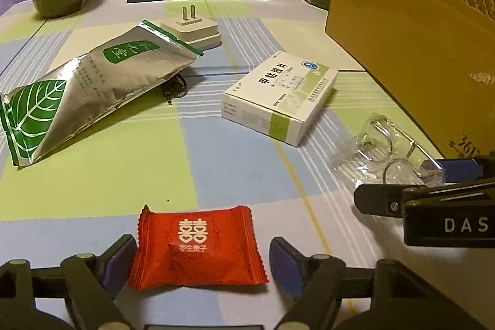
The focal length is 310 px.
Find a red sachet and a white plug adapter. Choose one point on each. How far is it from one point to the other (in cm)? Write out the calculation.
Red sachet: at (195, 247), depth: about 13.7 cm
White plug adapter: at (202, 33), depth: about 33.1 cm
Gap in the image plane: about 19.1 cm
Depth gap = 33.1 - 13.7 = 19.4 cm
Straight-line distance = sqrt(gap in the image plane^2 + depth gap^2) = sqrt(19.1^2 + 19.4^2) = 27.2 cm
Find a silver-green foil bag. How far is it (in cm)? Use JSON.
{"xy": [42, 113], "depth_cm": 21.4}
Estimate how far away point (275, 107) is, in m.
0.226
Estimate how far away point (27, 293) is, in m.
0.071
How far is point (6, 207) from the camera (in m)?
0.179
